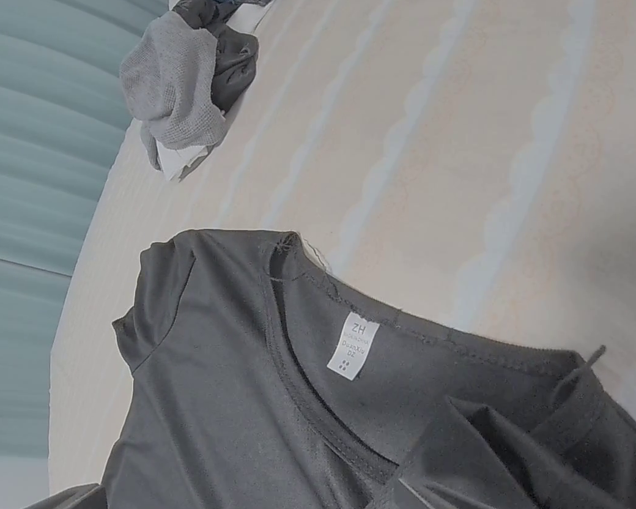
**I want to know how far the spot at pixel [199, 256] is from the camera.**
Roughly 27.1 cm.

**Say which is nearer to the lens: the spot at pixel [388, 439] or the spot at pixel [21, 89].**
It's the spot at pixel [388, 439].

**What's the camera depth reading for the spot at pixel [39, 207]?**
The depth is 110.6 cm.

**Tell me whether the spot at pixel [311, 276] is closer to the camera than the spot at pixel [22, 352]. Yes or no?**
Yes

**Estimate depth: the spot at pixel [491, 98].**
Roughly 15.6 cm.

